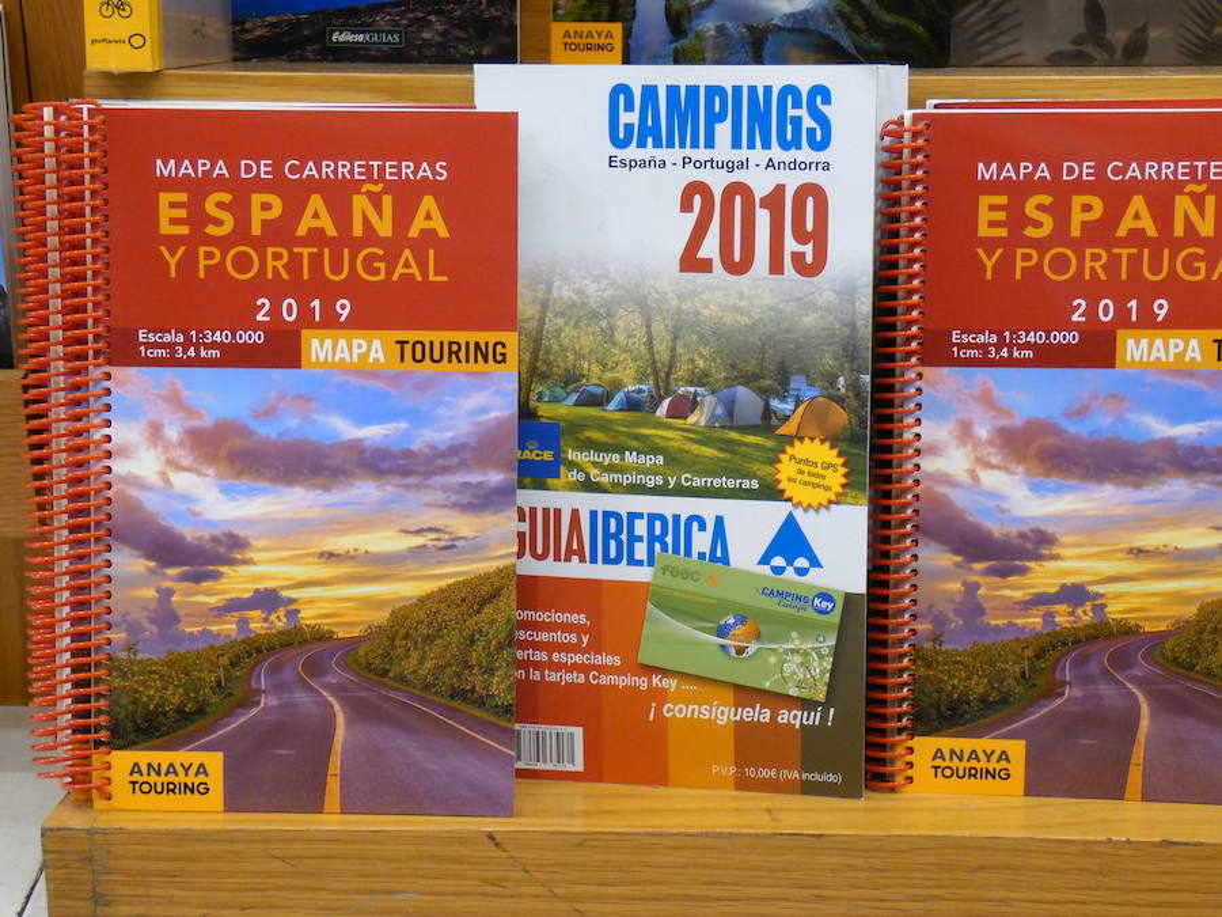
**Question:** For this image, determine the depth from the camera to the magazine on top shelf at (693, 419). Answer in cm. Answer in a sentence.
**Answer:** From the viewpoint of this photo, the magazine on top shelf at (693, 419) is 62.1 centimetres away.

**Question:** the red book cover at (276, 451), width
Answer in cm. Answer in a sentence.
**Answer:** The real-world width of the red book cover at (276, 451) is close to 16.2 centimetres.

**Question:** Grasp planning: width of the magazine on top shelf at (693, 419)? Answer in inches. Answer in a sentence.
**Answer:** The breadth of the magazine on top shelf at (693, 419) is about 4.8 inches.

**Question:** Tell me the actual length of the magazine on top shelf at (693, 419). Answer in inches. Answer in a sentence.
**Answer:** Tip to tip, the magazine on top shelf at (693, 419) measures about 9.9 inches.

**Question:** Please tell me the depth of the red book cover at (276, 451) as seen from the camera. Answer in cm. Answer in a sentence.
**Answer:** The camera sees the red book cover at (276, 451) at a depth of 60.6 centimetres.

